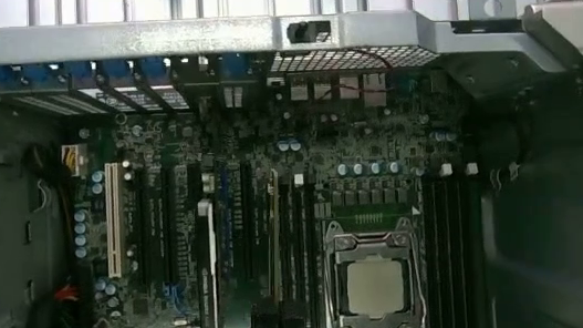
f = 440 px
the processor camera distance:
34 centimetres.
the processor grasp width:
4 centimetres.
